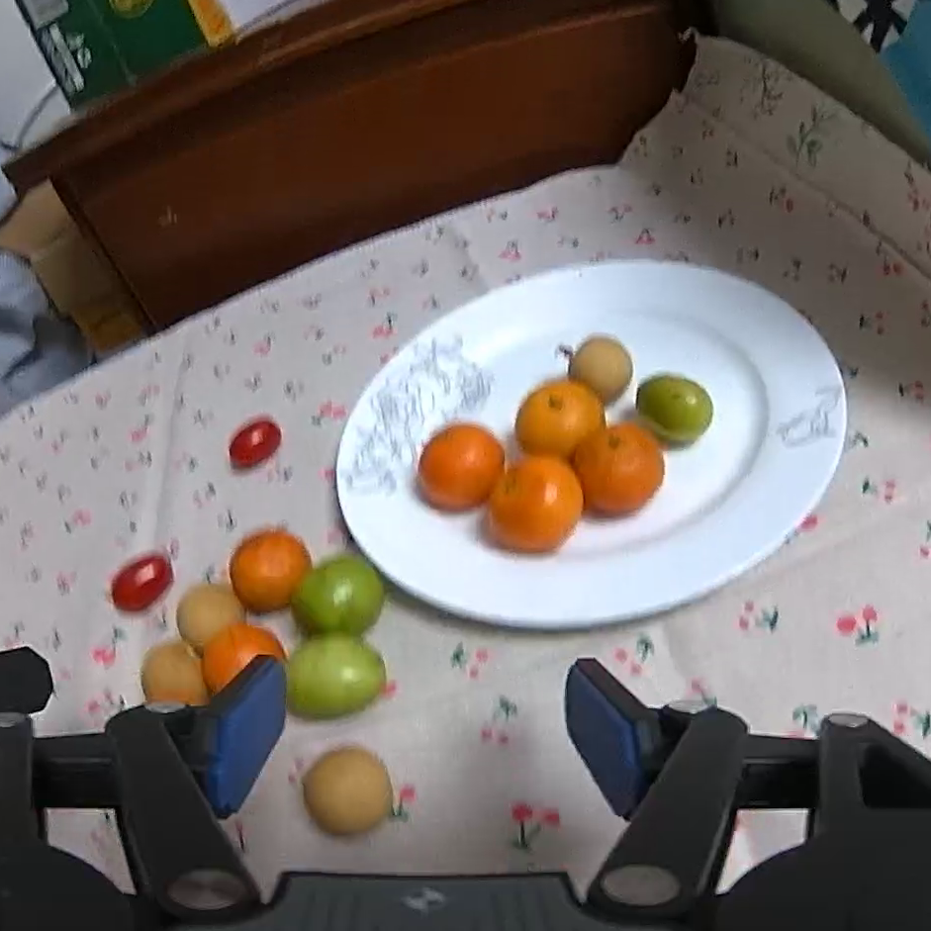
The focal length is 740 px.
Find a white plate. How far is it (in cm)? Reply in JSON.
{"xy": [742, 488], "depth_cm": 23.9}
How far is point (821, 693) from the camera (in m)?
0.186
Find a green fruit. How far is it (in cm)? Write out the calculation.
Location: (335, 675)
Edge pixels: (336, 633), (336, 716)
Span in the image = 716 − 633 = 83 px
Real span ≈ 2.7 cm
Distance = focal length × real span ÷ span in the image = 740 × 2.7 ÷ 83 = 24.1 cm
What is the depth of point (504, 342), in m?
0.345
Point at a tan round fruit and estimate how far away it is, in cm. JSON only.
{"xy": [346, 791], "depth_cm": 20.2}
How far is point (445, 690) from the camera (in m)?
0.234
